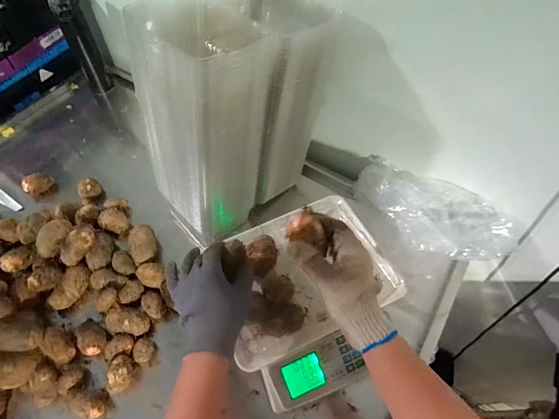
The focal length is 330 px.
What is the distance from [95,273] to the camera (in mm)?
551

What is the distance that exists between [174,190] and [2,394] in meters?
0.427

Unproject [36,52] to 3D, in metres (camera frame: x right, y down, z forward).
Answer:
(-0.626, -0.404, 0.794)

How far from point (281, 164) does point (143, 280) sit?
33.4cm

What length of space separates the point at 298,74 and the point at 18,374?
626mm

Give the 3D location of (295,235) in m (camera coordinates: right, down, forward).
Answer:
(0.017, 0.030, 0.370)

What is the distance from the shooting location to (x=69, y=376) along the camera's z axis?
46.7 cm

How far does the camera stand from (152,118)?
492mm

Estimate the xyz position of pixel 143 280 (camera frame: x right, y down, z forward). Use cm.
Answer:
(-24.4, 12.6, 55.5)

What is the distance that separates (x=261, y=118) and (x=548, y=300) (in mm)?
665

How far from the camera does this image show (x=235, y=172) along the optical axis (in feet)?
1.734

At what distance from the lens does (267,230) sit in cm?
50.8

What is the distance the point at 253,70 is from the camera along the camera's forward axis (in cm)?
41.7

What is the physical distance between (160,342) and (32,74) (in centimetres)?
79.7

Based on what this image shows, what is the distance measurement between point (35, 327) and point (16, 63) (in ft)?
2.212

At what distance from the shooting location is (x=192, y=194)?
20.30 inches

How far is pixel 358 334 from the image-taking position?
1.135 ft

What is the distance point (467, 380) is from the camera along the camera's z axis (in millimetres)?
1158

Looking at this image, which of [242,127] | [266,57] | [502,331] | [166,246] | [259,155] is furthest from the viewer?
[166,246]

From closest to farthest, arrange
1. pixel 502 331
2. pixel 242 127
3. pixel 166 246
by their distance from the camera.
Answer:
pixel 242 127
pixel 502 331
pixel 166 246

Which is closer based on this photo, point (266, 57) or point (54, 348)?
point (266, 57)

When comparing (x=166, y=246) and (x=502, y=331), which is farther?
(x=166, y=246)

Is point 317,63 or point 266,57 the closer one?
point 266,57
